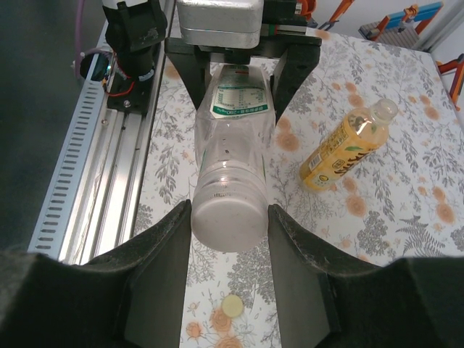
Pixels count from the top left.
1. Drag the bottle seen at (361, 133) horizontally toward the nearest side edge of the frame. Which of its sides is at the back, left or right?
left
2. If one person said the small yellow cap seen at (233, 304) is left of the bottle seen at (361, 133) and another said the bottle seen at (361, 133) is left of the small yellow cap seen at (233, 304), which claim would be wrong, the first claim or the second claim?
the second claim
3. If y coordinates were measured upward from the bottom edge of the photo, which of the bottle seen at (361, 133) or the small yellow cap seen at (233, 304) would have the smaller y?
the small yellow cap
